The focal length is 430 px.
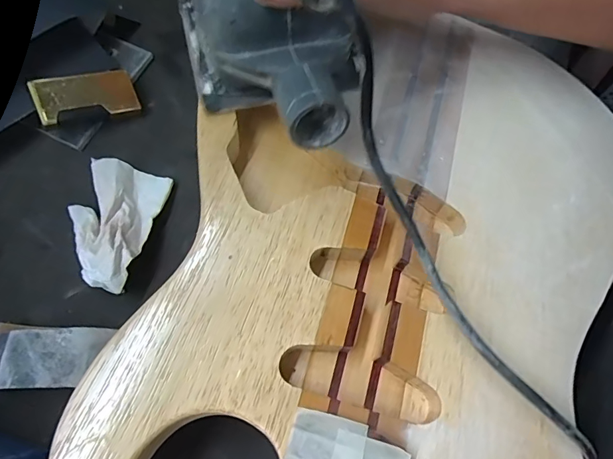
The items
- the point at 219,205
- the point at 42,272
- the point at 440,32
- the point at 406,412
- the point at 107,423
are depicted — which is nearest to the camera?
the point at 107,423

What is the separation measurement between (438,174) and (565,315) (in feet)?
0.37

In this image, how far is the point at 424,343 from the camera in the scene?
0.780ft

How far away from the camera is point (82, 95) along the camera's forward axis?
0.32 m

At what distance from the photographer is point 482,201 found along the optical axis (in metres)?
0.28

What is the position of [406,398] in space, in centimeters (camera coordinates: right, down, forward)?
(5.7, 9.6, 24.4)

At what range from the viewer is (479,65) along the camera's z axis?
0.33 m

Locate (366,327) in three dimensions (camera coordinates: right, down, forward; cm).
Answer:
(3.7, 6.0, 26.2)

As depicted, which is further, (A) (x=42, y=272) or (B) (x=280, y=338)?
(A) (x=42, y=272)

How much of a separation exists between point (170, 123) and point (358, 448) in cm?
26.8

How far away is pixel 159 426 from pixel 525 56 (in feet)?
1.22

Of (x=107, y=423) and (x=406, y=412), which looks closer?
(x=107, y=423)

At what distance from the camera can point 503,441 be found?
0.22 meters

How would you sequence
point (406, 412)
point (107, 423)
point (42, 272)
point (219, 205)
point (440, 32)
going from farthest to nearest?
point (440, 32) > point (42, 272) > point (219, 205) > point (406, 412) > point (107, 423)

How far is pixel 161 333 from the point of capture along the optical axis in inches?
9.05

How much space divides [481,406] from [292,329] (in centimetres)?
10.8

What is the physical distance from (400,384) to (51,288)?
23.5cm

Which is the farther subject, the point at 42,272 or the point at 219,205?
the point at 42,272

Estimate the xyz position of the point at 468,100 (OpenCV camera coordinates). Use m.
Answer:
(0.120, -0.095, 0.318)

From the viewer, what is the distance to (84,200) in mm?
313

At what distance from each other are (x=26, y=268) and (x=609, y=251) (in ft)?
1.25

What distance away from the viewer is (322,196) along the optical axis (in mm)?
272

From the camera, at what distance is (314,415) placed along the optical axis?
21.2 cm
